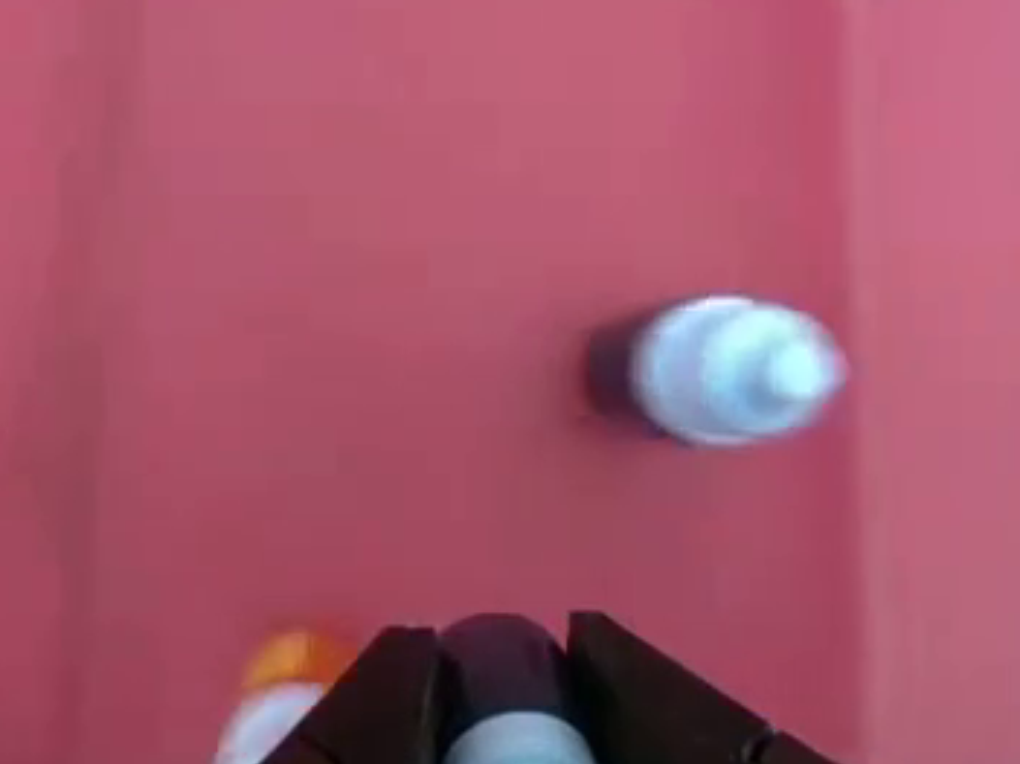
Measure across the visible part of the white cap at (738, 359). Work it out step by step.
True size ~ 1.9 cm
Opposite edges: (738, 297), (738, 443)
Apparent size = 443 - 297 = 146 px
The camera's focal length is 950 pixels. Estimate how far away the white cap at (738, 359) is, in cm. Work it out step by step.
Distance = focal length * true size / apparent size = 950 * 1.9 / 146 = 12.4 cm
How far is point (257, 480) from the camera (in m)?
0.14
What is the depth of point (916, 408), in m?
0.15
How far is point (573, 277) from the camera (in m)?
0.14
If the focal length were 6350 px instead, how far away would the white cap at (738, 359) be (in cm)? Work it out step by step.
Distance = focal length * true size / apparent size = 6350 * 1.9 / 146 = 82.6 cm
